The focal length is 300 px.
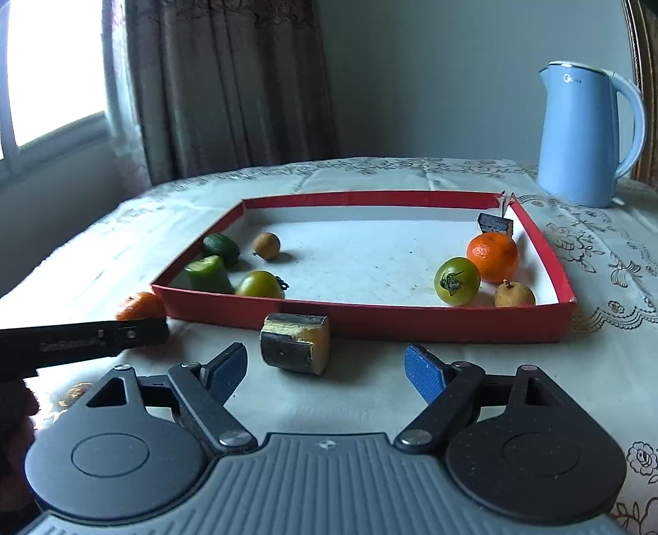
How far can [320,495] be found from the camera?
0.137 feet

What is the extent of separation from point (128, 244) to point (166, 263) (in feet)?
0.45

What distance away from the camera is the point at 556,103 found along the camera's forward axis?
325 millimetres

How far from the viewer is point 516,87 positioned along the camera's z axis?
30.14 inches

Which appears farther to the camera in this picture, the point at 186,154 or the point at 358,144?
the point at 358,144

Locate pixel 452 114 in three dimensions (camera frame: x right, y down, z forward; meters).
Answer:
(0.469, -0.590, 0.962)

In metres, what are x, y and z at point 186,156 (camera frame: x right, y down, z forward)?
(-0.398, -0.335, 0.771)

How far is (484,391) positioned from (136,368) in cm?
21.8

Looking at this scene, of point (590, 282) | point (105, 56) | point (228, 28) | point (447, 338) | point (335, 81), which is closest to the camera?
point (447, 338)

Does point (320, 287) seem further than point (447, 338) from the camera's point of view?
Yes

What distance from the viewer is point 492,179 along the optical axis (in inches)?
17.69

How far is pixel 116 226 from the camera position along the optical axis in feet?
1.62

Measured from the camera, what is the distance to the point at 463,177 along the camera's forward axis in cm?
46.6

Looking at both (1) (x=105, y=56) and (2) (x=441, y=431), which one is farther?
(1) (x=105, y=56)

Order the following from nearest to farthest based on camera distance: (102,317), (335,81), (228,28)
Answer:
(102,317) < (228,28) < (335,81)

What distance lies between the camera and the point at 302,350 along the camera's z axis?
160mm

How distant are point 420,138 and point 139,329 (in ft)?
3.88

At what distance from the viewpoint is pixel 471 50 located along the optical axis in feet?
2.58

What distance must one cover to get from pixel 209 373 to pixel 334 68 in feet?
4.46

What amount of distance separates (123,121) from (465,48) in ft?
3.76

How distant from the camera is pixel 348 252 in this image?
0.29 metres

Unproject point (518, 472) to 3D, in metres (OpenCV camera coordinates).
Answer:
(0.036, 0.037, 0.040)

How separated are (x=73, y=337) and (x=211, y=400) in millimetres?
104
